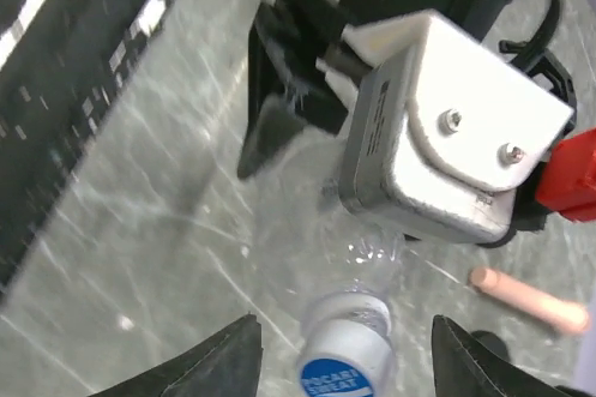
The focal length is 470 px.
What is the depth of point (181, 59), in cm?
35.8
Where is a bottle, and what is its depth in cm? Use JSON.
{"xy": [326, 262], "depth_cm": 16.8}
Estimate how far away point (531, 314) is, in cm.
65.8
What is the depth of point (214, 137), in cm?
37.6
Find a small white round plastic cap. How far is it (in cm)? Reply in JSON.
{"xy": [345, 364], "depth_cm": 14.2}
